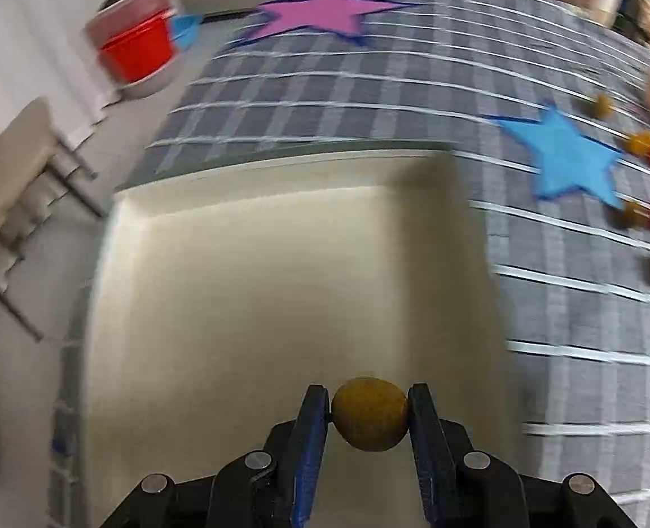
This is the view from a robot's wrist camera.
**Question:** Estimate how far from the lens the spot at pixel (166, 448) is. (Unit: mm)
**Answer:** roughly 150 millimetres

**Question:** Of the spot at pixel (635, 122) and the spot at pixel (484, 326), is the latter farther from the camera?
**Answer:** no

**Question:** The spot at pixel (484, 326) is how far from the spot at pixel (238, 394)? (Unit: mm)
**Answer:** roughly 122 millimetres

